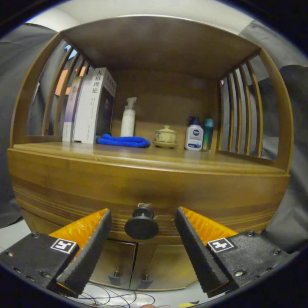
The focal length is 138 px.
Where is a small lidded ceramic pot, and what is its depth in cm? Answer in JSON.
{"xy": [165, 135], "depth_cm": 42.6}
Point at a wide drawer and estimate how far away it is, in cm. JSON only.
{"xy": [145, 188], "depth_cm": 16.3}
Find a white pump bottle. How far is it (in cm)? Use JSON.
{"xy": [128, 117], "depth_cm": 45.4}
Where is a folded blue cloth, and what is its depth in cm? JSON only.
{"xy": [123, 141], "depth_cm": 36.6}
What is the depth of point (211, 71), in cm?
38.7
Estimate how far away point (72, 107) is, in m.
0.334
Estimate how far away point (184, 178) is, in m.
0.158
